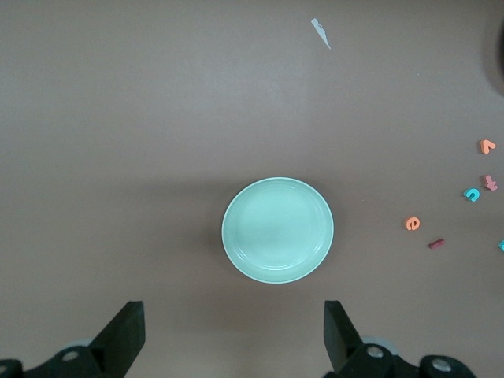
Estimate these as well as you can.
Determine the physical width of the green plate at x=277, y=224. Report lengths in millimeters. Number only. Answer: 197
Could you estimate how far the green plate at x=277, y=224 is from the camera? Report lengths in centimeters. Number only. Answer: 55.5
